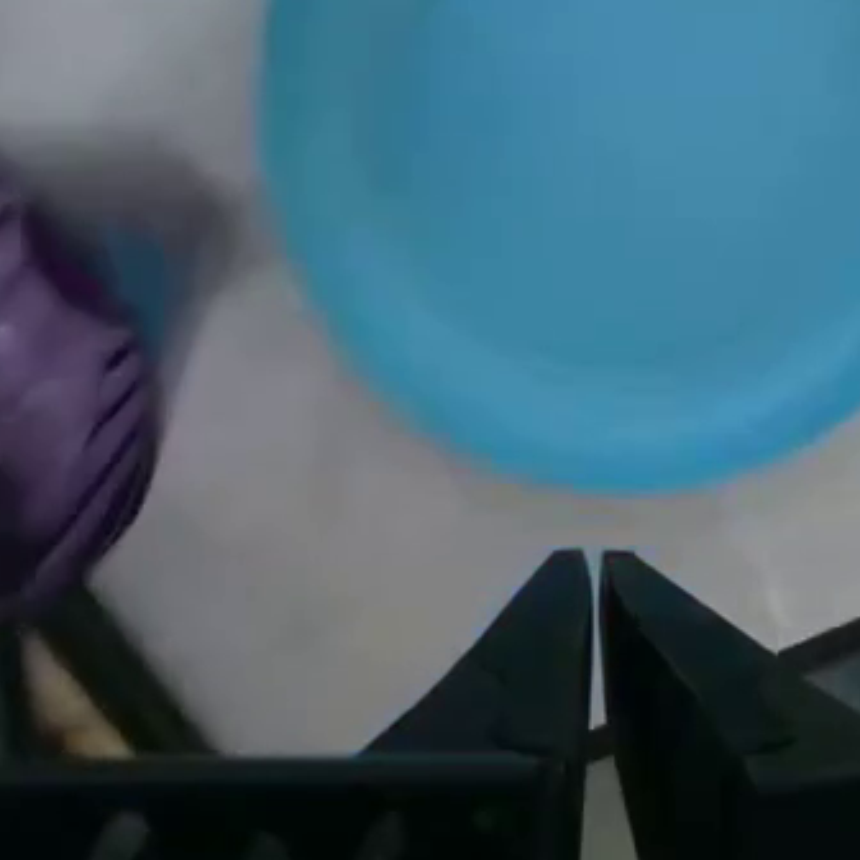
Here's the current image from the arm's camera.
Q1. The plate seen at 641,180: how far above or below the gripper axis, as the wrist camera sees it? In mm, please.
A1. 40 millimeters up.

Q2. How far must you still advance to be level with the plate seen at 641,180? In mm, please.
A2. About 233 millimeters.

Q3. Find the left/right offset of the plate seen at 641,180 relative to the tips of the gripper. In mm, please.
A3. 35 millimeters to the right.

